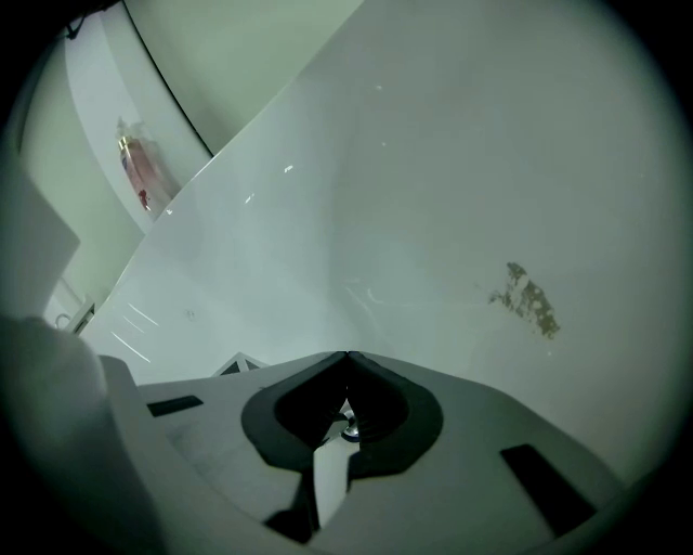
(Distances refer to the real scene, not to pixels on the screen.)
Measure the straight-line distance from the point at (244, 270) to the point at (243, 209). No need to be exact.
Approximately 100 mm.
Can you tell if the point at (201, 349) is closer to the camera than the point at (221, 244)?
no
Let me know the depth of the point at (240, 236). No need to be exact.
226 mm from the camera.
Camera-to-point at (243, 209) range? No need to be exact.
It's roughly 208 mm from the lens.
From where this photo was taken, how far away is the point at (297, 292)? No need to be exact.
It's about 258 mm away.
